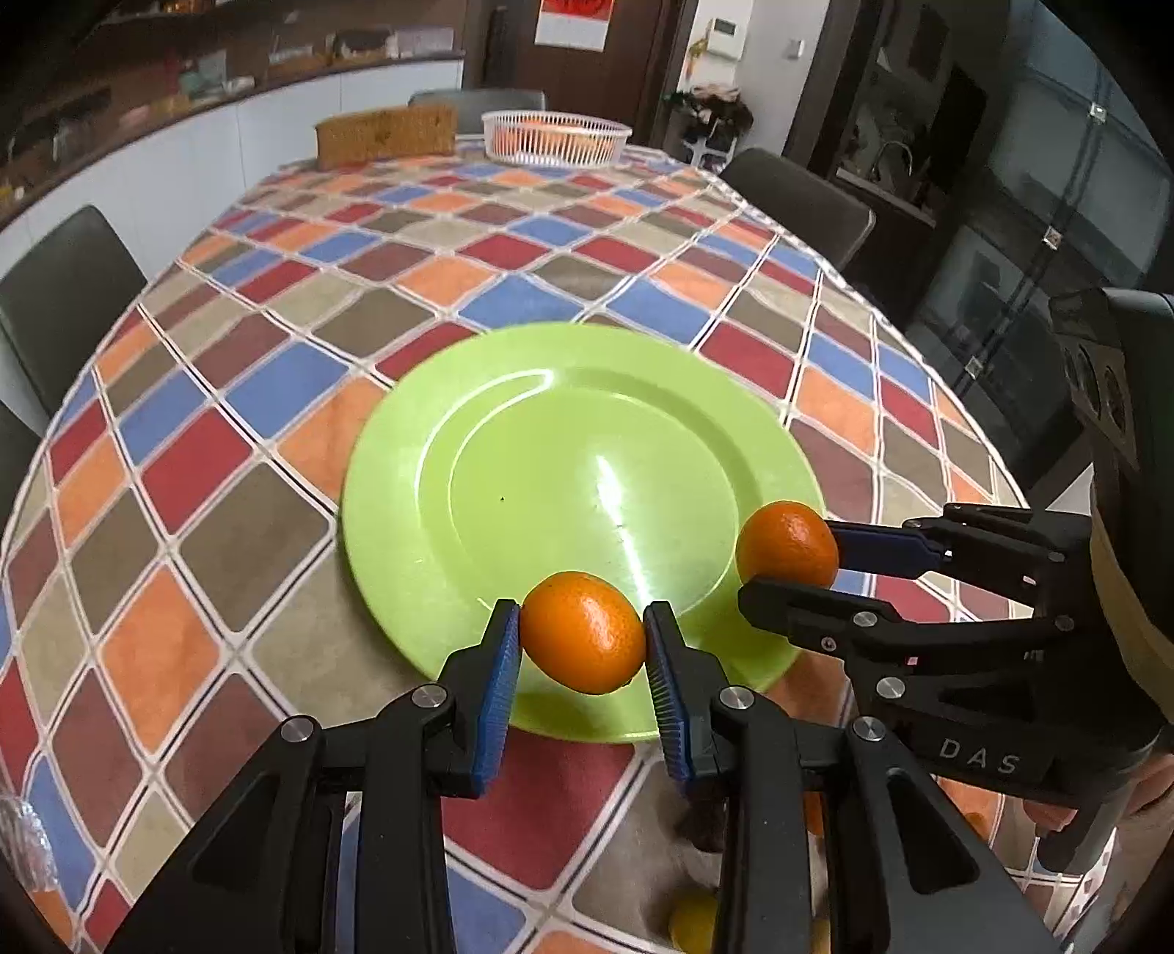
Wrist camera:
Before I do anything, I need to know how wide the orange at pixel column 580, row 630 is.
1: 3.3 cm
2: 6.6 cm
Answer: 1
